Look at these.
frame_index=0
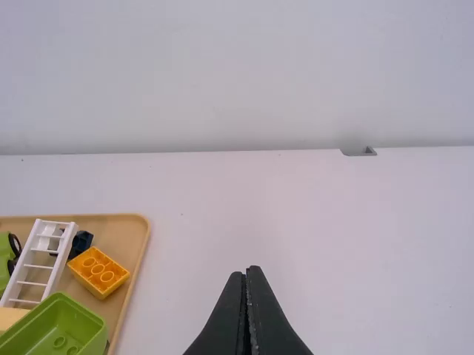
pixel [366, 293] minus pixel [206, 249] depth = -4.9 centimeters
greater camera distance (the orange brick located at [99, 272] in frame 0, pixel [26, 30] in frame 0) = Pixel [26, 30] in frame 0
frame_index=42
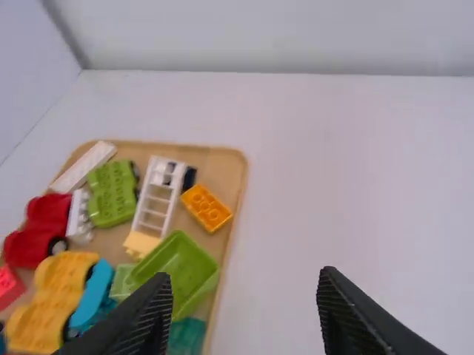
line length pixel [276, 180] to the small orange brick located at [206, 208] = 9.8 centimeters
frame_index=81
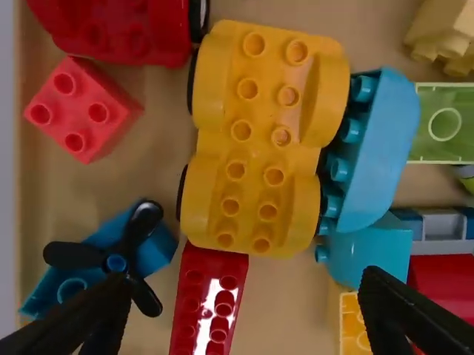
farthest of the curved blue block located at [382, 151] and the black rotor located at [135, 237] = The black rotor
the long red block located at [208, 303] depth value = 14.5 centimeters
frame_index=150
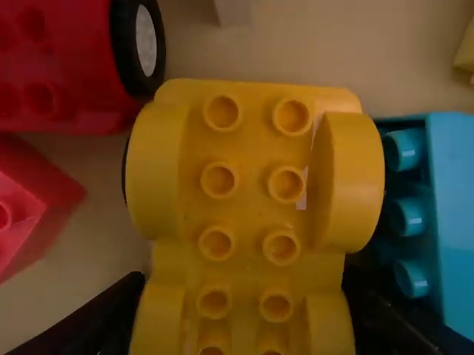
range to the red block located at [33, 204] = 8.1 centimeters
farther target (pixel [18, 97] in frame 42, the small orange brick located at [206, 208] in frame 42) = Pixel [18, 97] in frame 42
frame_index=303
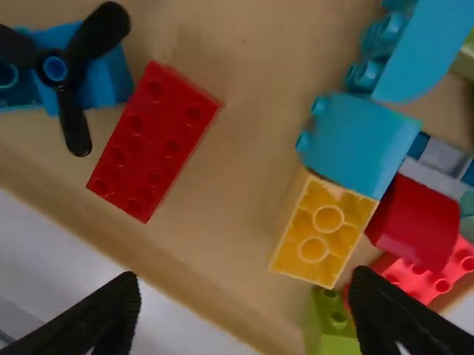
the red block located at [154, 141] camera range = 12.3 centimeters
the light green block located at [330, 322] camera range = 14.7 centimeters
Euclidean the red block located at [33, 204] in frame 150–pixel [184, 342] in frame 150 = 5.7 centimeters
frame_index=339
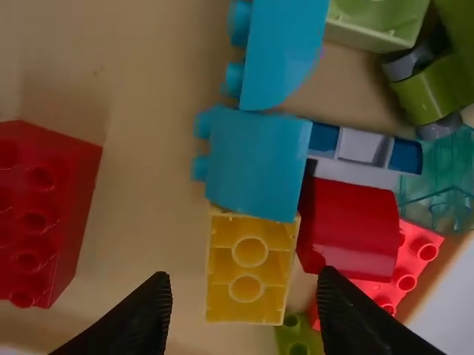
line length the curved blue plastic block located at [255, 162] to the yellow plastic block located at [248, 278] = 5.1 centimeters
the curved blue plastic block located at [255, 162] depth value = 9.1 centimeters
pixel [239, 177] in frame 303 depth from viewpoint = 15.0 centimeters
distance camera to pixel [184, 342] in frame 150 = 7.1 centimeters
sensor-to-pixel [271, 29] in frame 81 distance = 10.5 centimeters
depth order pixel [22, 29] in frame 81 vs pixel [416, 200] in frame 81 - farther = Pixel [416, 200] in frame 81
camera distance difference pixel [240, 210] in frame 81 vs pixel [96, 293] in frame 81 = 4.8 centimeters
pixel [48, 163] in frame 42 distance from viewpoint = 43.5 centimeters
